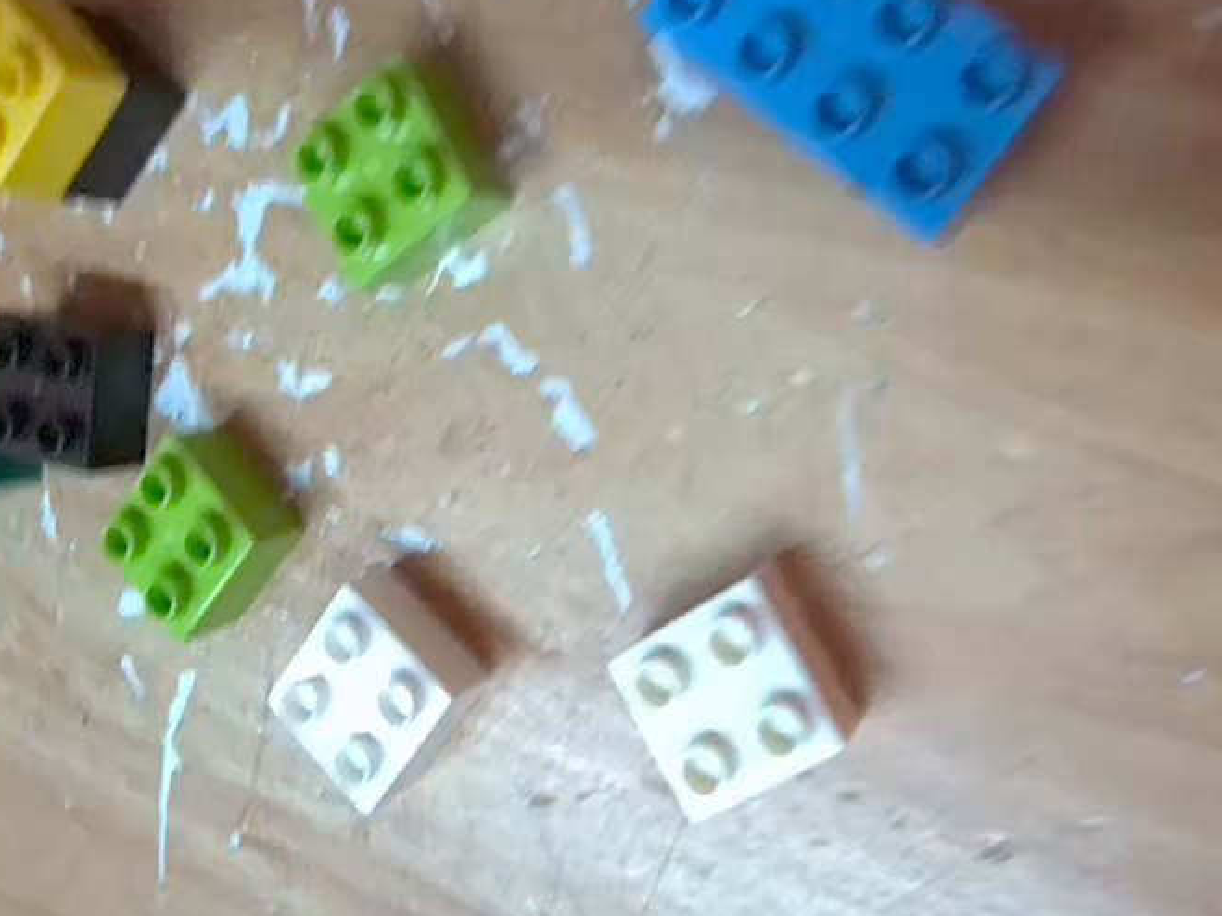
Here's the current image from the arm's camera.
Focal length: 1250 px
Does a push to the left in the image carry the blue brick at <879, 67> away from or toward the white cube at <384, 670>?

Toward.

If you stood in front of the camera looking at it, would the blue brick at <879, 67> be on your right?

No.

